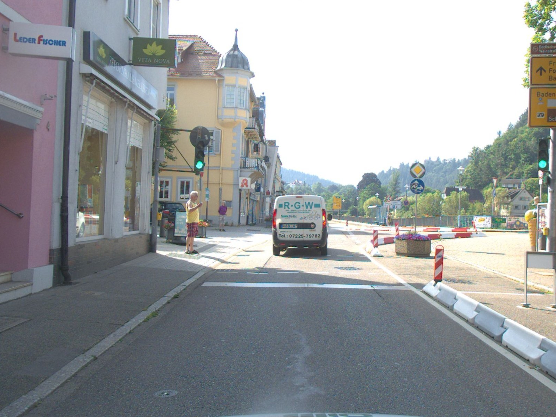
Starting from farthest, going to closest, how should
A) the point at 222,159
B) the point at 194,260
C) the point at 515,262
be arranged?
1. the point at 222,159
2. the point at 515,262
3. the point at 194,260

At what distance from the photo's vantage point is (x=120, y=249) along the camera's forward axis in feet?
42.1

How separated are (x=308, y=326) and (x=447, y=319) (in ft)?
6.49

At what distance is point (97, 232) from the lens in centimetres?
1234

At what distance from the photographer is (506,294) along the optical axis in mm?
9972

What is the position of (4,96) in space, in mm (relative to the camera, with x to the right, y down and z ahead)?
(-3629, -1415, 7578)

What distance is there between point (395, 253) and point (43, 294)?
41.6ft

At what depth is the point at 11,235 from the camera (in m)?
8.38

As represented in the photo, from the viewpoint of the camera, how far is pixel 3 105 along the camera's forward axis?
24.4ft

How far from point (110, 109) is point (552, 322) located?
9.54m

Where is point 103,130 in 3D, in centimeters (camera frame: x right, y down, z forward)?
(-371, -159, 1210)

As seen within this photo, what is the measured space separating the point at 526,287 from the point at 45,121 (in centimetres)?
929

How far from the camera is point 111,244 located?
12.2 m

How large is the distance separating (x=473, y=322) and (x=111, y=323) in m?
4.74

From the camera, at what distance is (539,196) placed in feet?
57.9

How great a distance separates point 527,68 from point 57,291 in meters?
13.4

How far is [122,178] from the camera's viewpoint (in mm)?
13055

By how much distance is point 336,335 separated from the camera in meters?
6.66

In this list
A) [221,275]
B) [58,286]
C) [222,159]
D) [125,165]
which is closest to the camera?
[58,286]

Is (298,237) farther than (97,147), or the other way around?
(298,237)

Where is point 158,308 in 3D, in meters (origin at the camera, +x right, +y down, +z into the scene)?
(-1.73, 1.37, 8.19)

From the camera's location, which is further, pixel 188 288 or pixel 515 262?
pixel 515 262

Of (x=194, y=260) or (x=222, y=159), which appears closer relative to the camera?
(x=194, y=260)
